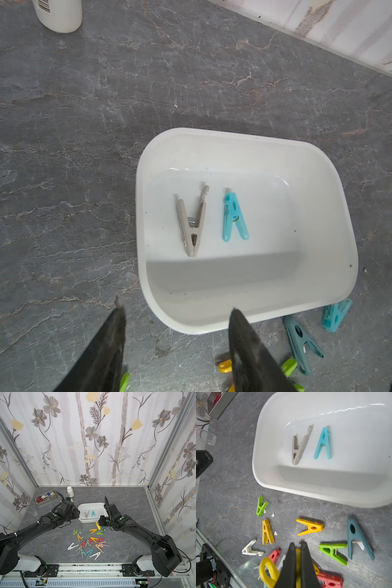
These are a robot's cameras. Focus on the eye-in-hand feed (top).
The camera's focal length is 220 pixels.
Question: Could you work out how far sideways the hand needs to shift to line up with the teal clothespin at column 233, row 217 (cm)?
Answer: 7.1 cm to the right

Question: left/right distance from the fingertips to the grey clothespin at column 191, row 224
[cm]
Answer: 1.8 cm to the right

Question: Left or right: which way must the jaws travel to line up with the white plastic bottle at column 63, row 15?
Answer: left

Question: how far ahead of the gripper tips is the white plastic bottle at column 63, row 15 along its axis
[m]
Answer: 0.230 m

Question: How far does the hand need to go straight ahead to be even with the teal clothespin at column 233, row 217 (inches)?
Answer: 6.4 in

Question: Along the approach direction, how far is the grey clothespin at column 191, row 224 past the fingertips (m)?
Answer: 0.141 m

